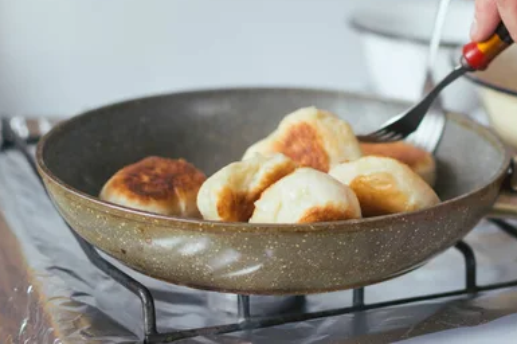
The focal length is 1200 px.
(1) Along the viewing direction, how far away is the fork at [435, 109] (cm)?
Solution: 82.4
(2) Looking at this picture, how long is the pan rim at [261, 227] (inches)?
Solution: 9.7
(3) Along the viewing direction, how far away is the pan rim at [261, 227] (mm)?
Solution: 620
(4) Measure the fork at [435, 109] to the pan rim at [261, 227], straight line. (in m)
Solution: 0.235
